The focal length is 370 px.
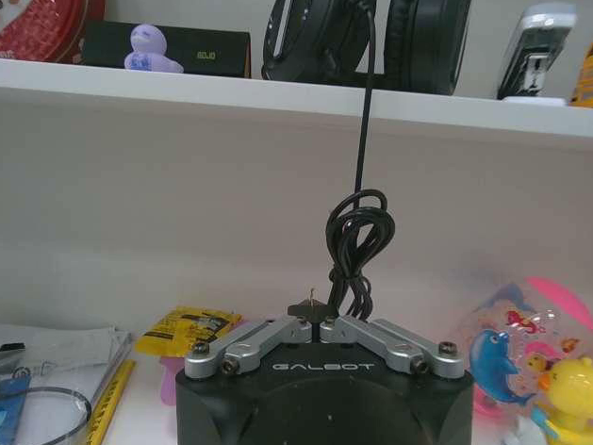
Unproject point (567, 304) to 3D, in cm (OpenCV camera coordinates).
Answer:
(28.8, 8.8, 39.2)

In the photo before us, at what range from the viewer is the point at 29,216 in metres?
0.49

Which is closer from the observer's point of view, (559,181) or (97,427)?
(97,427)

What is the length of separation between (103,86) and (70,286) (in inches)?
14.84

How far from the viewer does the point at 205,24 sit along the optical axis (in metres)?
0.43

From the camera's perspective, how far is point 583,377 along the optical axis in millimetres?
340

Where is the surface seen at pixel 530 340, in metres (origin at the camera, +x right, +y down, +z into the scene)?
(0.243, 0.123, 0.382)

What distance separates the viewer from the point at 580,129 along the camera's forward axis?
0.23m

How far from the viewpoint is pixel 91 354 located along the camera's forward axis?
44.5 cm

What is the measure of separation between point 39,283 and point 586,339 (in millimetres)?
671

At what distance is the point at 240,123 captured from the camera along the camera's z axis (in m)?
0.46

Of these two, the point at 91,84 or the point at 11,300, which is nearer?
the point at 91,84

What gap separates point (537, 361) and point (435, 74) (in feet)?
1.03

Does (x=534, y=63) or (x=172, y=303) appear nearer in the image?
(x=534, y=63)

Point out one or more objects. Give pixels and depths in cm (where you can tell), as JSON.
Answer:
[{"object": "coiled black cable", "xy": [358, 238]}, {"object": "headphones", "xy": [363, 40], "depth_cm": 24.5}]

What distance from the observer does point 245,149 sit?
46.5 cm

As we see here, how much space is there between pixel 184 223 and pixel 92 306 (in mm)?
184

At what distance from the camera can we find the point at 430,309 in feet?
1.66
